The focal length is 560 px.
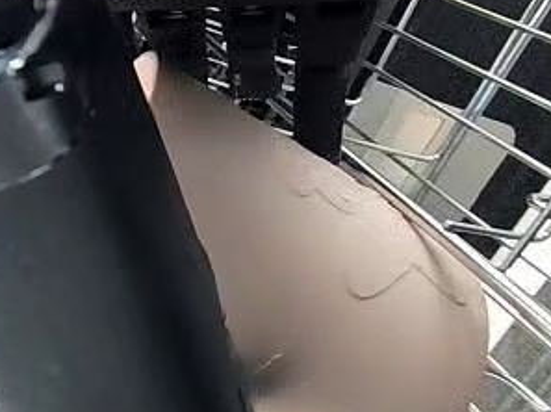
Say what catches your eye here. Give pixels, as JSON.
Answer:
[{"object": "mug", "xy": [331, 286]}]

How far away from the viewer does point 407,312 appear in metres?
0.131

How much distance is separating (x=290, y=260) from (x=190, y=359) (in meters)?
0.038

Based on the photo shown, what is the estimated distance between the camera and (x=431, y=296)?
135mm

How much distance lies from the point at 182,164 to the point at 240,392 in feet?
0.135

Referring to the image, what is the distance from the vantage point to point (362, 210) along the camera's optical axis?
129 millimetres

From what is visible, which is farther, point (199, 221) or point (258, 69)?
point (258, 69)

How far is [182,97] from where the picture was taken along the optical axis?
110mm

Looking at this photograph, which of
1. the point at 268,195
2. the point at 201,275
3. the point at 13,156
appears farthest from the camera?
the point at 268,195

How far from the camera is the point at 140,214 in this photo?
6.9cm

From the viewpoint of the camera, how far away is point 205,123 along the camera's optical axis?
0.111 meters

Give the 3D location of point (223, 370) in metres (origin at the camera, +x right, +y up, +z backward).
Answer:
(-0.008, -0.025, -0.089)

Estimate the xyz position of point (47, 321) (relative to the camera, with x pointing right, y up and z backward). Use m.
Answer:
(-0.029, -0.015, -0.069)

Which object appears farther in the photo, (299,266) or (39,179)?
(299,266)

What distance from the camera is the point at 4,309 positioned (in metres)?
0.067

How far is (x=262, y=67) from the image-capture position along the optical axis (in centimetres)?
14.9
